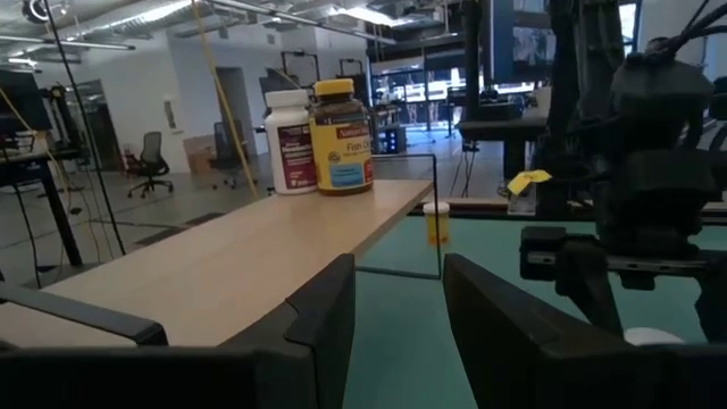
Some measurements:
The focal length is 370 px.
If the gripper travels 47 centimeters the way it's pointing, do its fingertips pass the point level with the small bottle at 339,114?
Answer: Yes
The white headache bottle at 286,120 to the right of fingertips?
Answer: No
Relative to the white headache bottle at 286,120, where is the small bottle at 339,114 along the camera's left/right, up/down and forward/back axes?
Answer: Right by 6.6 centimeters, then up by 0.2 centimeters, then back by 2.4 centimeters
